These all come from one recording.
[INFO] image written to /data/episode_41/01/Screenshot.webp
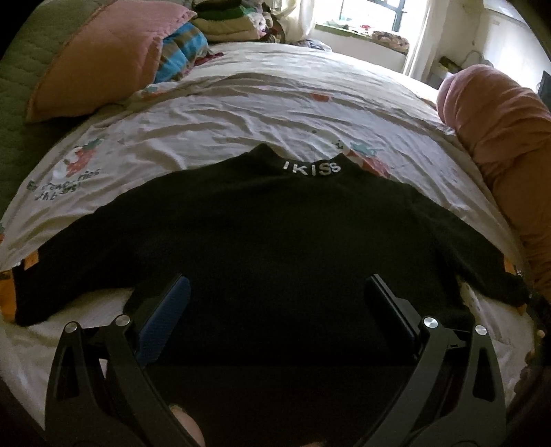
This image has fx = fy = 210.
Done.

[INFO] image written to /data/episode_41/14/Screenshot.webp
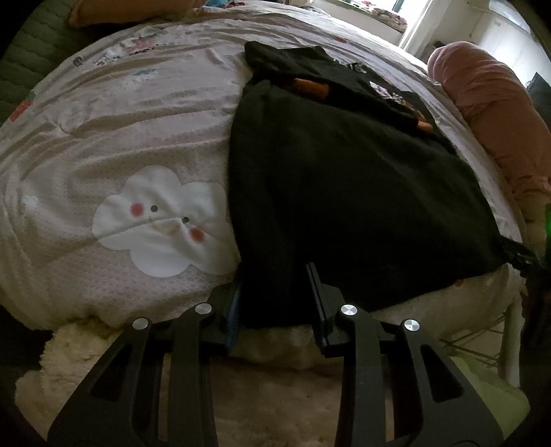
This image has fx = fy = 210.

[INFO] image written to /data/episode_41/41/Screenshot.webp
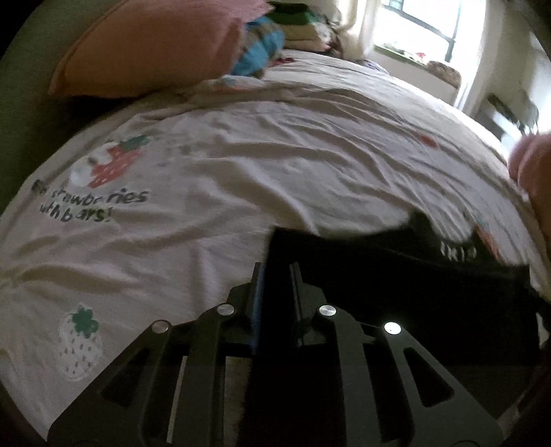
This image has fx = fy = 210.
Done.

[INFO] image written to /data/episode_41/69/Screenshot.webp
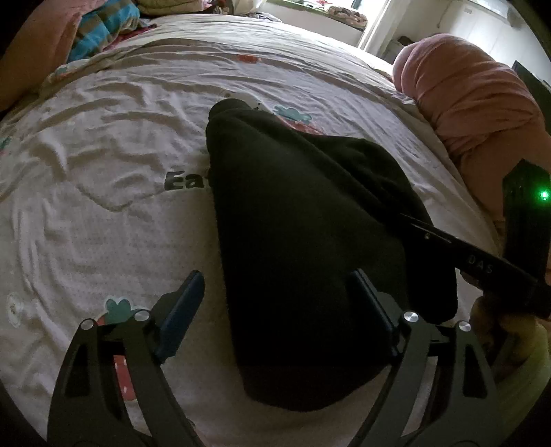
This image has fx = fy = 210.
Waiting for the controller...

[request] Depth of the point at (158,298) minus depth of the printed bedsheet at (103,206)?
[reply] -2.1 cm
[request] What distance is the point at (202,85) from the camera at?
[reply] 26.7 cm
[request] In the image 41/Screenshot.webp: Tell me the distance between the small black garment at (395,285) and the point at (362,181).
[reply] 13.7 cm
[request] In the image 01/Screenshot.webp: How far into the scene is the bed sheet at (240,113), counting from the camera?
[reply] 39.4 cm
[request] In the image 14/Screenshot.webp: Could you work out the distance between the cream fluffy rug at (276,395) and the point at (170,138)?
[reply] 19.9 cm
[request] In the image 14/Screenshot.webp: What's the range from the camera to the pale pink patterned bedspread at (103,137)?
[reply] 13.2 cm
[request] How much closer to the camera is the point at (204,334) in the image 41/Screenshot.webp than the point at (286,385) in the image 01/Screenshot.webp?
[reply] 6.8 cm
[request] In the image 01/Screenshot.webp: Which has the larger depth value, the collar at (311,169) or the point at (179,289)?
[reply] The collar at (311,169)
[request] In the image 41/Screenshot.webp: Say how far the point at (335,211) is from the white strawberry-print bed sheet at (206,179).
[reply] 14.0 cm
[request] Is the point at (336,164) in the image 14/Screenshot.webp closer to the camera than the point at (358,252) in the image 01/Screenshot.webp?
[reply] Yes
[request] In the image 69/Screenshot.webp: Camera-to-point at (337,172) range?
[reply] 16.9 cm
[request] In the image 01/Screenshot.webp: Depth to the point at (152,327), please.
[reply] 6.8 cm
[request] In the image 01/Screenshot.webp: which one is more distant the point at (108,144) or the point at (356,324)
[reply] The point at (108,144)
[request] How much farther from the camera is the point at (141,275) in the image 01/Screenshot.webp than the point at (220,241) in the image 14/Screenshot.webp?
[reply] 5.6 cm
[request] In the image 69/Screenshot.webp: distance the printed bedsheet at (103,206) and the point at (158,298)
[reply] 10.2 cm
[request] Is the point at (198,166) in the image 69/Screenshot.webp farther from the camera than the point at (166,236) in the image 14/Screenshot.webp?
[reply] Yes
